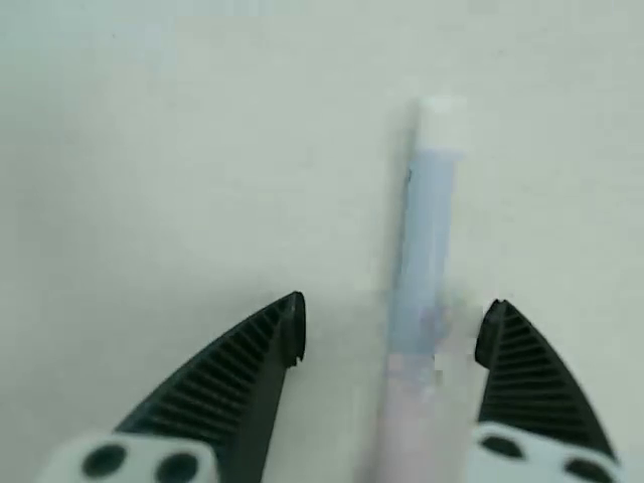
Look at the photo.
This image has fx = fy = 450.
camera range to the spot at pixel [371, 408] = 0.163 m
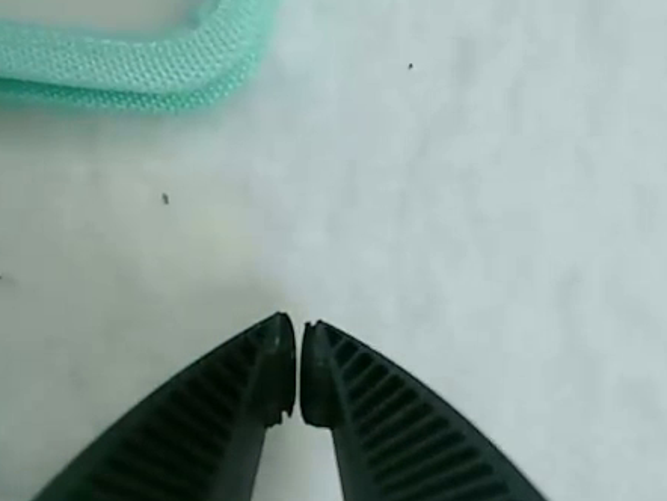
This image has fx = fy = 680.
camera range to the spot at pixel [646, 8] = 0.184 m
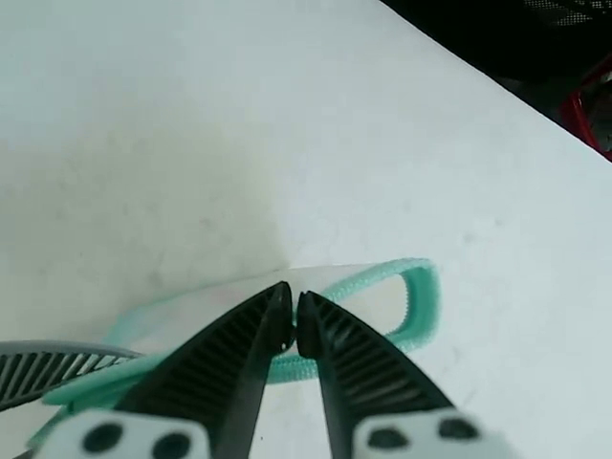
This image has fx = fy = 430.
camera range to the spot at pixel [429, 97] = 0.384 m
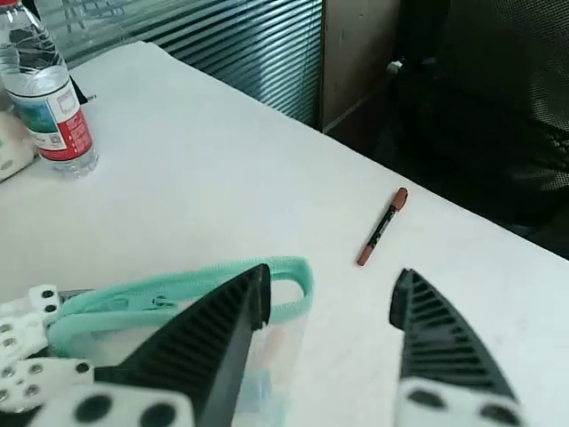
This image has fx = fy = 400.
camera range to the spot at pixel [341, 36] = 1.365 m
